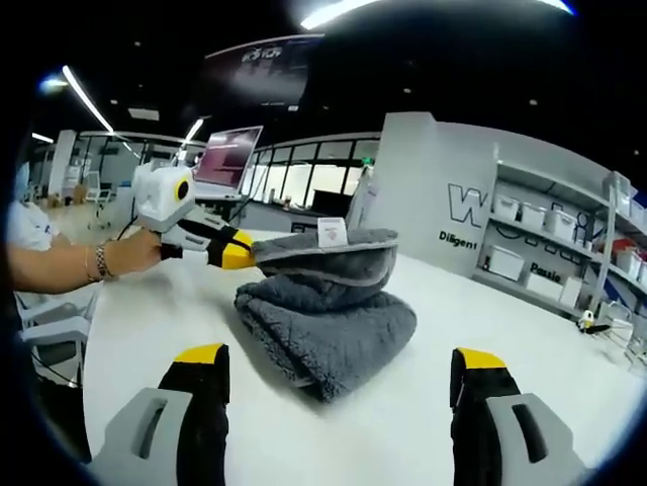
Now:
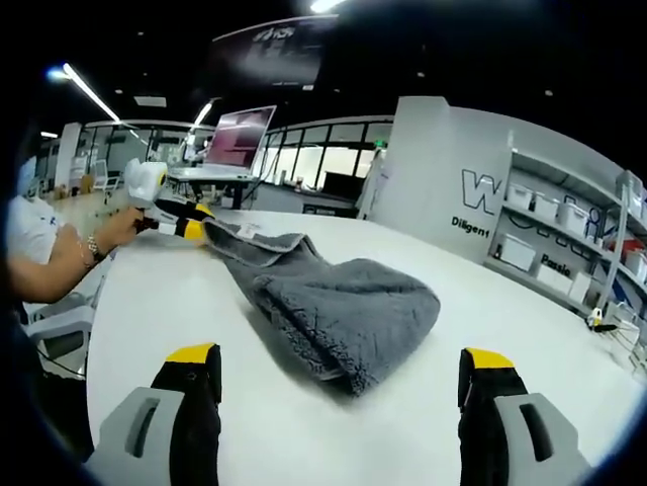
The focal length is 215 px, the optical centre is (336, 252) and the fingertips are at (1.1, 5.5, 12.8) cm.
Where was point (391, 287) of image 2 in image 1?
[367, 302]
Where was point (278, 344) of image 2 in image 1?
[257, 354]
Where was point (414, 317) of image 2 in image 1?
[389, 330]
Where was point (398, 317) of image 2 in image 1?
[372, 330]
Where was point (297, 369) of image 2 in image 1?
[273, 376]
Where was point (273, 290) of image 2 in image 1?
[254, 306]
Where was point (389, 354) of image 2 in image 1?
[360, 365]
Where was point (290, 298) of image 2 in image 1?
[268, 313]
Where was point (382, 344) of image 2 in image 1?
[353, 355]
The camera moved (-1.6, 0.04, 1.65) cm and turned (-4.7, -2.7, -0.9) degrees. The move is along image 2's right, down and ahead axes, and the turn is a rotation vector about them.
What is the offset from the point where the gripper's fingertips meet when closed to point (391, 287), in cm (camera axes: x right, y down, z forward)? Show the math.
In image 1: (367, 302)
Lens distortion: too large to triangulate
Estimated depth ~ 24.9 cm
Right of the camera ~ 6.5 cm
Down from the camera ~ 4.2 cm
Offset = (right, down, depth) - fingertips = (6.5, 4.2, 24.9) - (1.1, 5.5, 12.8) = (5.4, -1.3, 12.1) cm
Would closing now pinch that exact spot? no
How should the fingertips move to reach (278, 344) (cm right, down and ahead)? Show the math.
In image 1: (257, 354)
Lens distortion: too large to triangulate
Estimated depth ~ 18.5 cm
Right of the camera ~ -5.5 cm
Down from the camera ~ 8.8 cm
Offset = (right, down, depth) - fingertips = (-5.5, 8.8, 18.5) - (1.1, 5.5, 12.8) = (-6.6, 3.3, 5.7) cm
Would closing now pinch that exact spot? no
